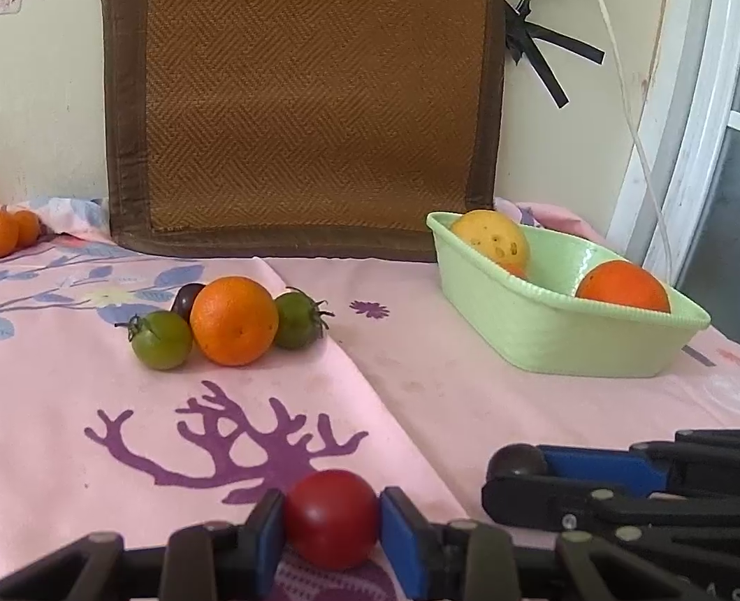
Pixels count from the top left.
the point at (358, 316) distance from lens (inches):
12.2
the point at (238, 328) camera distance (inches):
8.7
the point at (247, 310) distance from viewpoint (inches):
8.8
